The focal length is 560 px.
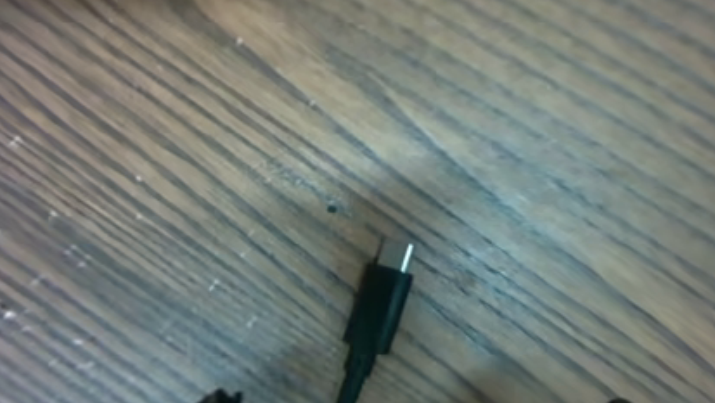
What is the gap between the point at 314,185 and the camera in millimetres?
143

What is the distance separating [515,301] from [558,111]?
0.051m

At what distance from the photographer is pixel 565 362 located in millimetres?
135

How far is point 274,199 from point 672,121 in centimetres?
10.6

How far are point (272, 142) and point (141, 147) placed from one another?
3.2 cm

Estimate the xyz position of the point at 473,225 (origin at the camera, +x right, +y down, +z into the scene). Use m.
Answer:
(0.030, 0.006, 0.140)

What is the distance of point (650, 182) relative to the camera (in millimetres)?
140

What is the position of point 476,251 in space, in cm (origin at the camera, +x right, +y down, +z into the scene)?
(3.0, 1.3, 13.9)

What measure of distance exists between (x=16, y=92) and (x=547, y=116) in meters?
0.132

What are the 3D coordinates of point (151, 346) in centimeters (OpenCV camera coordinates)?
(-4.9, 3.5, 14.0)

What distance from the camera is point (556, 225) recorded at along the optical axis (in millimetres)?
139

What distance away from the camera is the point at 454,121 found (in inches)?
5.65

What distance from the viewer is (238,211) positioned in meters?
0.143

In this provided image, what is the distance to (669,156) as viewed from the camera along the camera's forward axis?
140mm

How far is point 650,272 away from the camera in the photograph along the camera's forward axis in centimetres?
13.7

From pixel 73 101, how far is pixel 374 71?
2.92 inches

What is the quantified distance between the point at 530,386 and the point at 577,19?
0.097 metres

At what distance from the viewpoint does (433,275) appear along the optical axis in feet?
0.457
